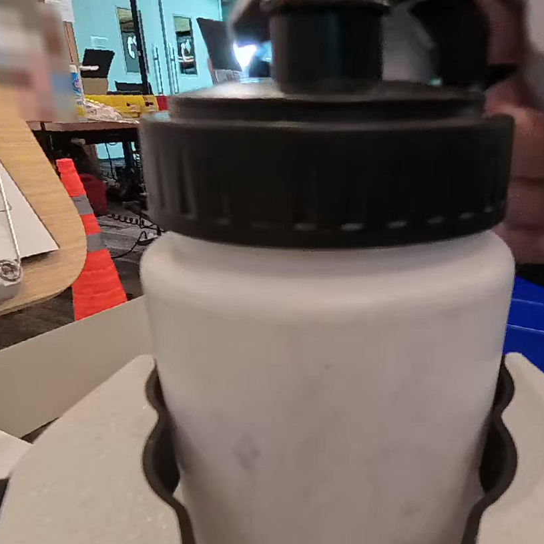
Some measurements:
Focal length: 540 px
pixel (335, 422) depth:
8.3 cm
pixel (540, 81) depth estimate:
18.3 cm
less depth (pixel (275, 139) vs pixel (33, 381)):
Pixel (275, 139)
